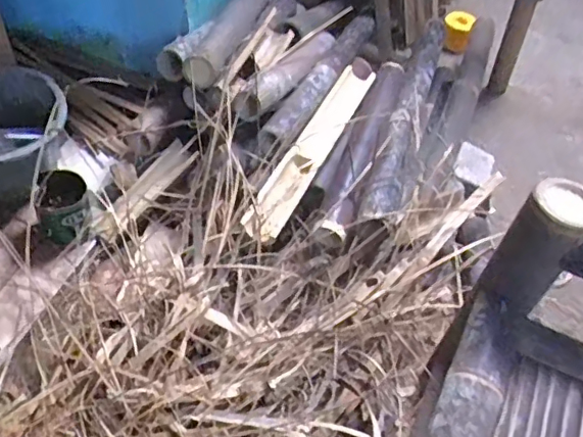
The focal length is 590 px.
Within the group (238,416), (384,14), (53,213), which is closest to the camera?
(238,416)

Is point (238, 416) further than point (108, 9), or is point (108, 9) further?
point (108, 9)

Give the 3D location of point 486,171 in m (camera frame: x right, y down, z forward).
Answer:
(0.416, -0.102, 1.281)

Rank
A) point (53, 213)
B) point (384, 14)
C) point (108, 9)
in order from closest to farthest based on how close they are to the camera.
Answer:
point (53, 213), point (108, 9), point (384, 14)

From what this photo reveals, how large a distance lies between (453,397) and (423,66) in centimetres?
81.8

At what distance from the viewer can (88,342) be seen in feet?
3.114

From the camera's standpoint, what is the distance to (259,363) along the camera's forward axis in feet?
3.090

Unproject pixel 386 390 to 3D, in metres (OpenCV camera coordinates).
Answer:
(0.148, 0.269, 0.928)

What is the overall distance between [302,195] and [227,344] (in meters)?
0.301

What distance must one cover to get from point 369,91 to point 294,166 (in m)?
0.257

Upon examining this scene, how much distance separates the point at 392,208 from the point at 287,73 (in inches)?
12.95

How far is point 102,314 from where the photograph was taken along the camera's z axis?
3.181 ft

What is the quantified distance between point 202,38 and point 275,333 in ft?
1.903

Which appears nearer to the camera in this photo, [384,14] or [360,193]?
[360,193]

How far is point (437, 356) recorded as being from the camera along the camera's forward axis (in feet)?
3.007

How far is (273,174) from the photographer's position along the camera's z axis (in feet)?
3.498

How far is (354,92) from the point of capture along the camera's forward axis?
1230 mm

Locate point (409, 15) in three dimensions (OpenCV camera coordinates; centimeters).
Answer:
(30.7, -52.7, 154.9)

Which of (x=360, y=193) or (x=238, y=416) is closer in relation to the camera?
(x=238, y=416)

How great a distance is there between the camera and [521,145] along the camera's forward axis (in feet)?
4.723

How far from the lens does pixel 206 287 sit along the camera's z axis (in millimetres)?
963

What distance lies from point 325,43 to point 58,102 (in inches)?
21.83

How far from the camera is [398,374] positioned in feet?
3.082
